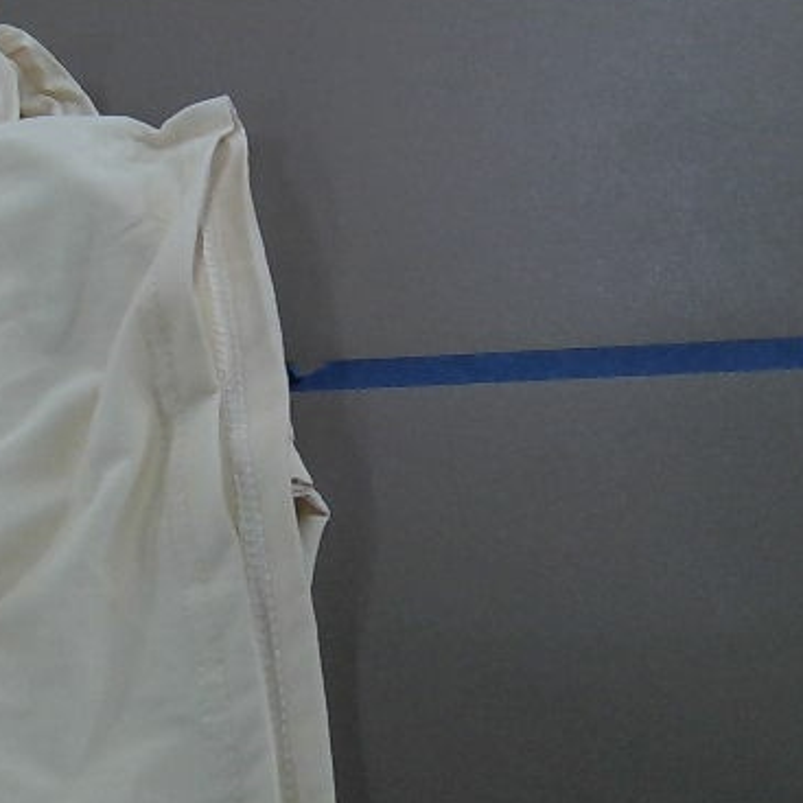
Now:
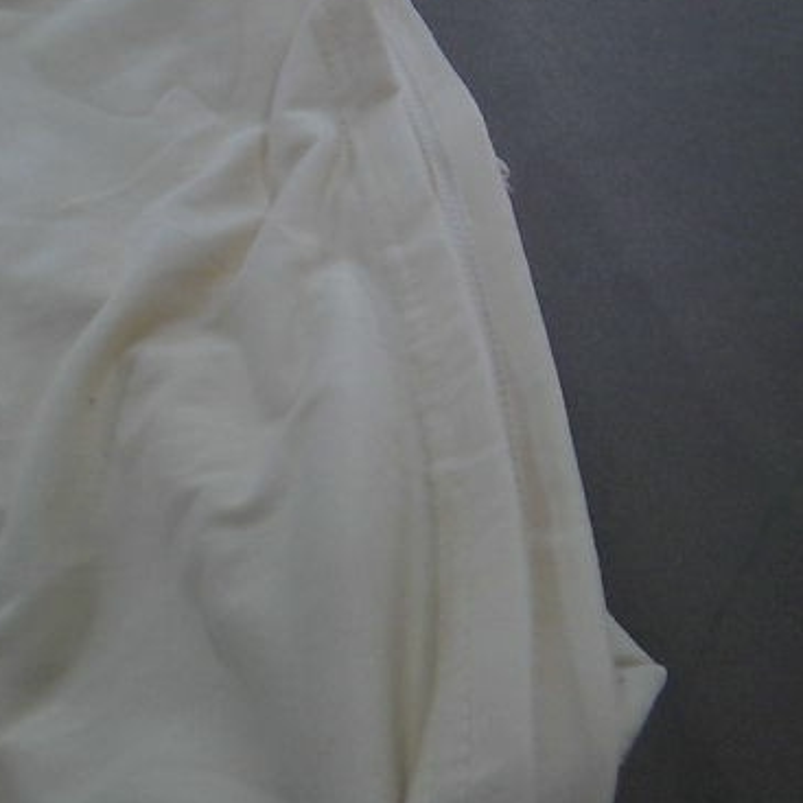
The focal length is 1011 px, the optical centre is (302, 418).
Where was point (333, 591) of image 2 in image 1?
out of view
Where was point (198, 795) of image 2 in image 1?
out of view
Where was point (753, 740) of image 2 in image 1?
out of view
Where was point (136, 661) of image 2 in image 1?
out of view
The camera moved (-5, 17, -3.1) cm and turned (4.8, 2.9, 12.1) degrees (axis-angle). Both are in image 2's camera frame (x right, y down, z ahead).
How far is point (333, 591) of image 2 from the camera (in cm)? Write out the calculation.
In image 1: out of view, so can't triangulate
Depth by eye ≈ 21.8 cm
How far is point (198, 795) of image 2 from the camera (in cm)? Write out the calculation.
In image 1: out of view, so can't triangulate
Depth by eye ≈ 23.9 cm
